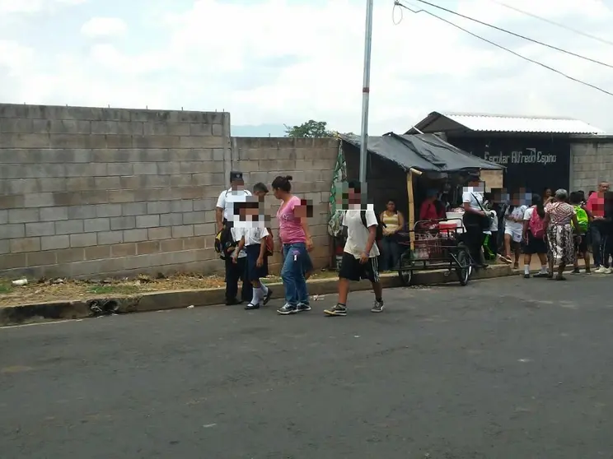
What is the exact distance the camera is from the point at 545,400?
18.0 feet

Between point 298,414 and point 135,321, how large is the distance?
408 cm

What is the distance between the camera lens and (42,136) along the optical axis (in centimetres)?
1014

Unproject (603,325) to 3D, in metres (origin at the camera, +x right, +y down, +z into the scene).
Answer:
(3.30, 1.07, 8.45)

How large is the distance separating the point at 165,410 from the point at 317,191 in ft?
27.3

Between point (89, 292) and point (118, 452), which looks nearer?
point (118, 452)

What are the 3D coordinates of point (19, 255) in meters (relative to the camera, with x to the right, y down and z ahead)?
(-3.80, 0.34, 10.01)

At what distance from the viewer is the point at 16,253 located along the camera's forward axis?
32.8 feet

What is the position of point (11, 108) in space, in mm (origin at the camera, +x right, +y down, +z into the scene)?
(-3840, -1569, 9851)

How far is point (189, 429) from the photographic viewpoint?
15.7 ft

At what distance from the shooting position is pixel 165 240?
1141cm

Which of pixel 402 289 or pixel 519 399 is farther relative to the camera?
pixel 402 289

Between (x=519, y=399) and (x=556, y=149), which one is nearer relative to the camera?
(x=519, y=399)

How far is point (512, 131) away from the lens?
55.7ft

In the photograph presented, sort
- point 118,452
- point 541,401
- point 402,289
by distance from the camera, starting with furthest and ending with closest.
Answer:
point 402,289 → point 541,401 → point 118,452

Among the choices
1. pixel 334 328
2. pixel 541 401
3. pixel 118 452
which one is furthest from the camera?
pixel 334 328

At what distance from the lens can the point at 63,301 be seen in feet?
29.5

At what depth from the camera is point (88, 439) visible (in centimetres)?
457

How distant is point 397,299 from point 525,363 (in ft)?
13.2

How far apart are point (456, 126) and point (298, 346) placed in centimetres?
1036

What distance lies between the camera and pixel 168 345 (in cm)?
721

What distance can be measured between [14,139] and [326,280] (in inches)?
190

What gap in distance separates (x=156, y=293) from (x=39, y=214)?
6.58 feet
